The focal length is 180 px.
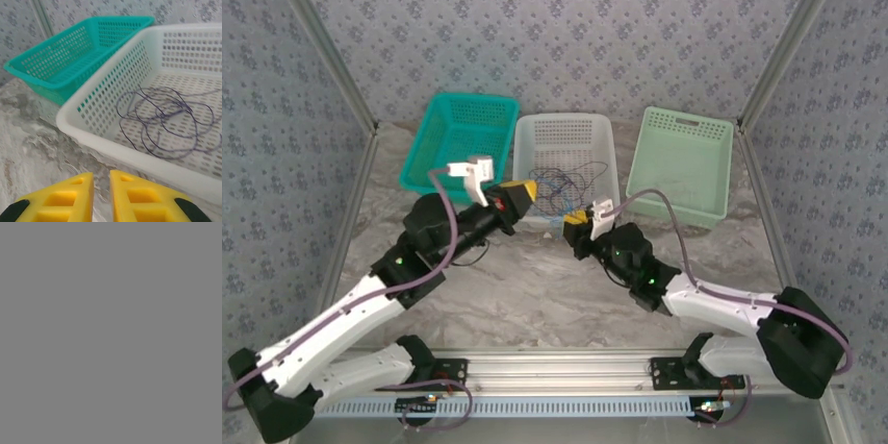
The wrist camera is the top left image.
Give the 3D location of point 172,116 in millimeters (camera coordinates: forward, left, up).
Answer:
(348, -115, -10)

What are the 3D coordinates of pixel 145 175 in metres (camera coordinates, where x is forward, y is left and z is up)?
(0.279, -0.053, -0.098)

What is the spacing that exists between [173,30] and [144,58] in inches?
3.34

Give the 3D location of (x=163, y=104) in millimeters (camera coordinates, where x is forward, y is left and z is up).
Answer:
(375, -106, 14)

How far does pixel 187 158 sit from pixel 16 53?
0.701 metres

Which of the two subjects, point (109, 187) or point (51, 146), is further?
point (51, 146)

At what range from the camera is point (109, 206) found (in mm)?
254

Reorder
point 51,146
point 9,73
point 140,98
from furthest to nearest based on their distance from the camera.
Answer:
point 9,73
point 140,98
point 51,146

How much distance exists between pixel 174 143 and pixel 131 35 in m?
0.259

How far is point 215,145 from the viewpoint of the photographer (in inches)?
11.30

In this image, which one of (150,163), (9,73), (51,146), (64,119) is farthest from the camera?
(9,73)

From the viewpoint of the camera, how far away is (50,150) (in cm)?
34.9

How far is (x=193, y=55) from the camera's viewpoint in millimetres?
412

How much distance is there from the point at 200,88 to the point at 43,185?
1.171 feet

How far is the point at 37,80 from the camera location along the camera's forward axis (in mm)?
350

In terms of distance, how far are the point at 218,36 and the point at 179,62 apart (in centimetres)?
9.0

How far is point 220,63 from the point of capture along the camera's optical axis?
0.393m

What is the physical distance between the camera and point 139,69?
41.5 cm

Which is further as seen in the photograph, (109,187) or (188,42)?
(188,42)

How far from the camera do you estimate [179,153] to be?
28.8 centimetres

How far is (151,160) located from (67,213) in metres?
0.132

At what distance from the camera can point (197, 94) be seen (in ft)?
1.241

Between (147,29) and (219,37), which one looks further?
(147,29)
